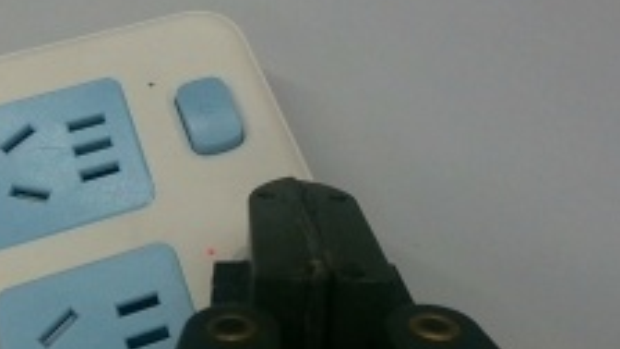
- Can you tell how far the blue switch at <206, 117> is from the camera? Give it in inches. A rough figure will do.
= 5
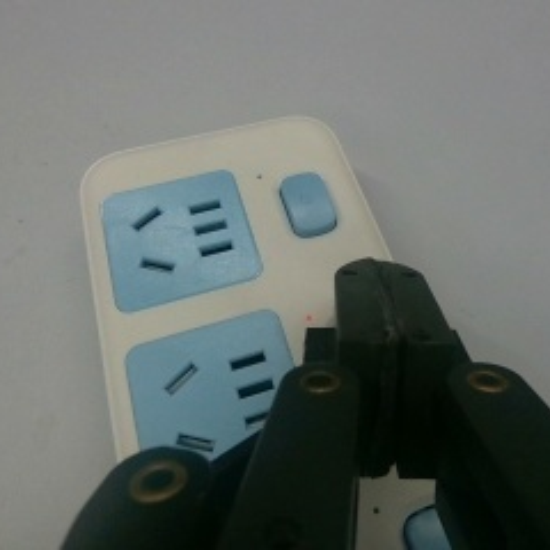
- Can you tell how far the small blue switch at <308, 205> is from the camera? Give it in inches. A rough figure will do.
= 5
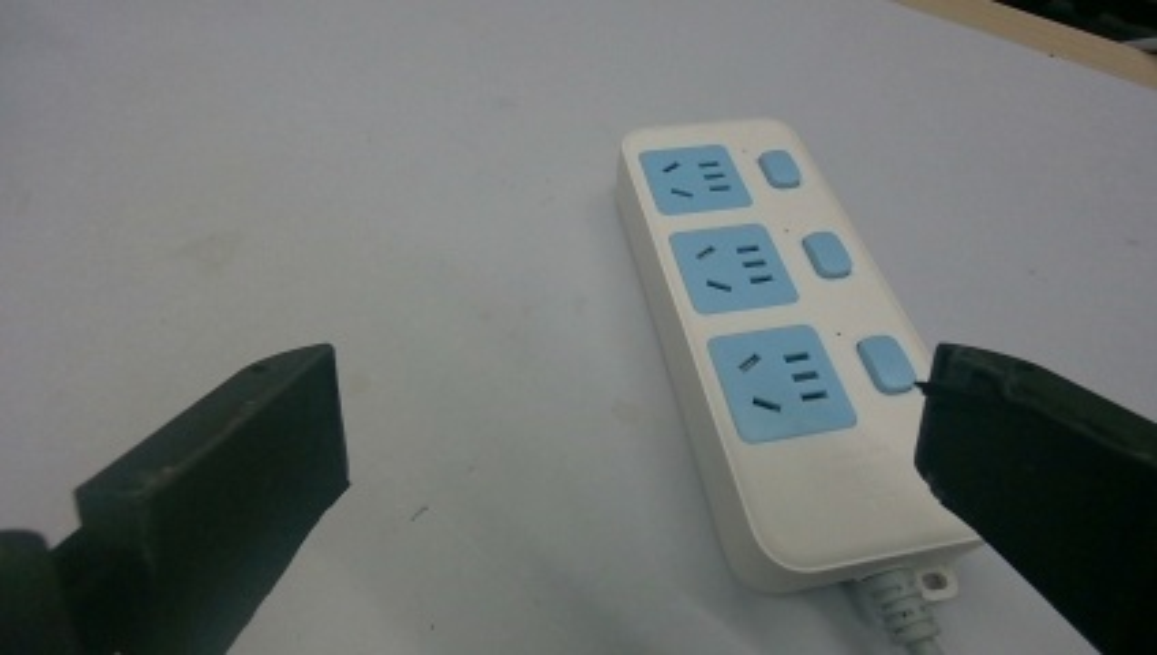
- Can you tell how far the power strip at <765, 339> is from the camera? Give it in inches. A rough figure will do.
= 7
